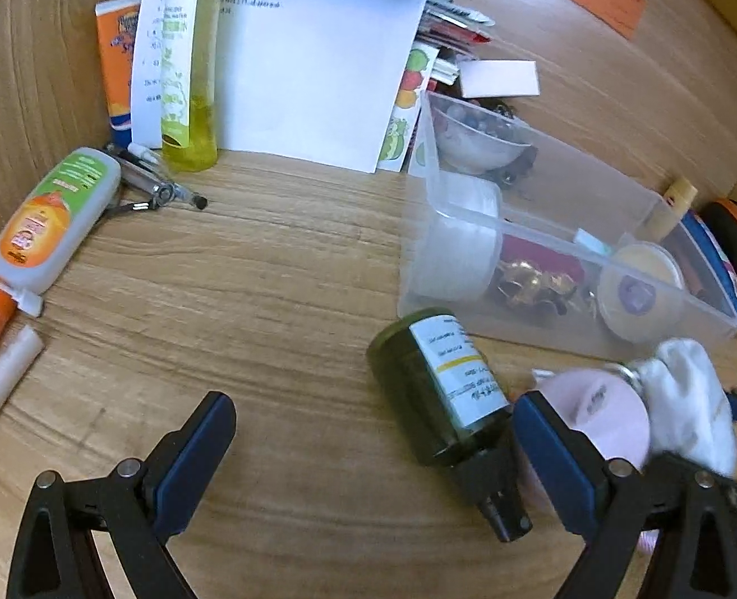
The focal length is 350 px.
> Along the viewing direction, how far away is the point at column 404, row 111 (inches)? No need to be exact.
9 in
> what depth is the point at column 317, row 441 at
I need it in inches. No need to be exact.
5 in
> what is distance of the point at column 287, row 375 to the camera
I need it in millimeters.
141 mm
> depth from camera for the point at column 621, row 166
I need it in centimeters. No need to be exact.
33 cm
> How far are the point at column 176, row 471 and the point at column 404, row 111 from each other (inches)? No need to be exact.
10 in
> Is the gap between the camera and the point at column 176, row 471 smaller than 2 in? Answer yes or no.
No
